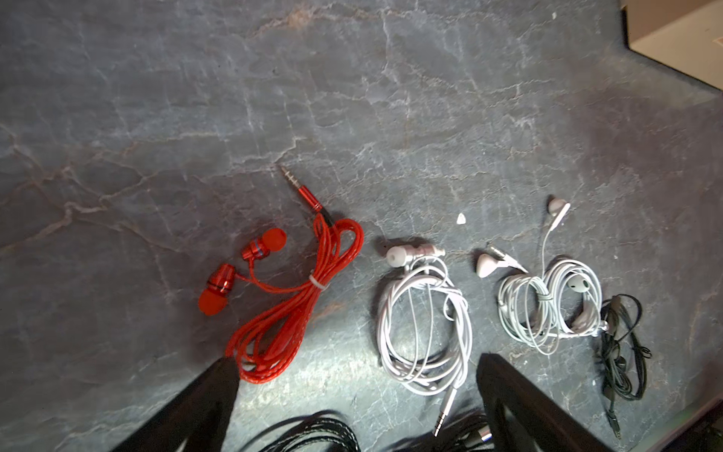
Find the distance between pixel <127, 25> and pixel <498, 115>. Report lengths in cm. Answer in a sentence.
Pixel <498, 115> lies at a distance from pixel <127, 25> of about 25.4 cm.
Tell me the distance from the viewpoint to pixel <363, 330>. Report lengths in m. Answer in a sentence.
Relative to the camera, pixel <363, 330> sits at a depth of 0.161 m.
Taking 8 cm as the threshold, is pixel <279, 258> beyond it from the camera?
yes
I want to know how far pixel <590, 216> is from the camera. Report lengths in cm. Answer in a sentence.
Pixel <590, 216> is at a depth of 26.4 cm.
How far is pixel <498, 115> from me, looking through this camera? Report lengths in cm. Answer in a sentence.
The z-distance from the camera to pixel <498, 115> is 22.0 cm.
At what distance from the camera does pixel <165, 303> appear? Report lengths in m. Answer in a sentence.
In camera coordinates, pixel <165, 303> has a depth of 0.123 m.
